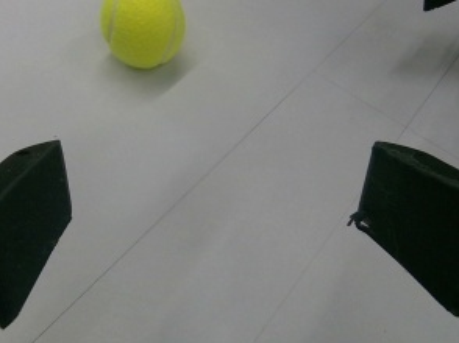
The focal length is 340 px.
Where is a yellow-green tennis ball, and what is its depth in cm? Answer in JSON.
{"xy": [141, 22], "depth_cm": 24.3}
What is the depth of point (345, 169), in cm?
25.9
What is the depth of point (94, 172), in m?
0.24
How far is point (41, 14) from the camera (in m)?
0.32
